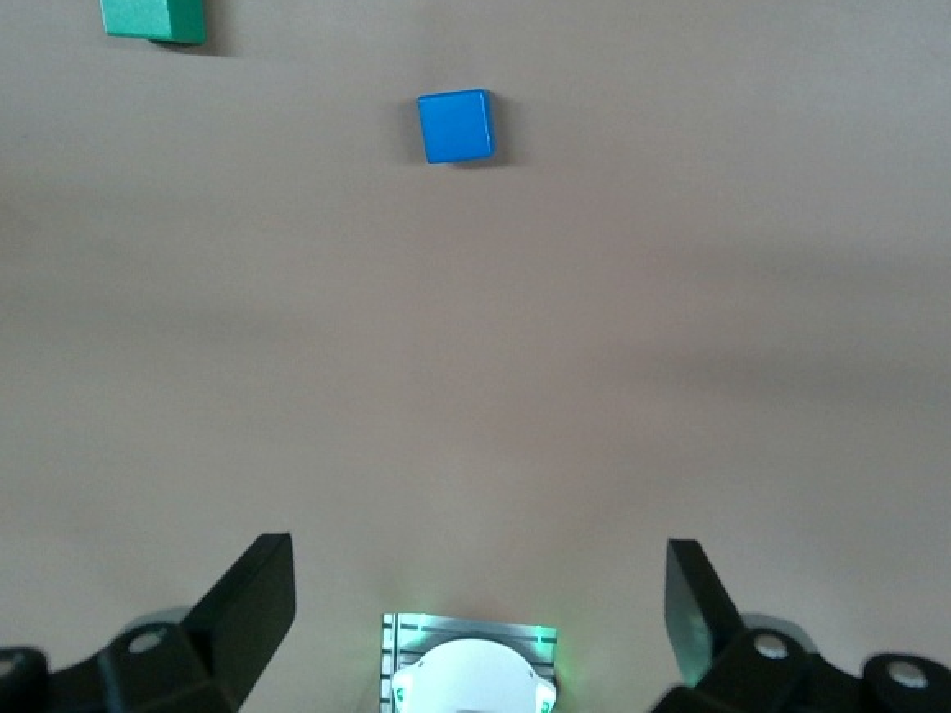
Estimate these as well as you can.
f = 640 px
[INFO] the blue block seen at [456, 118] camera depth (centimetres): 46.7
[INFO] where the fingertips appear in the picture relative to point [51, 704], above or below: above
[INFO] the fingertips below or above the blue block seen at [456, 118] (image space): below
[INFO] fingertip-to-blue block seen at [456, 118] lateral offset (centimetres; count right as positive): -3.9
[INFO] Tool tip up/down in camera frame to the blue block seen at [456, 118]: up
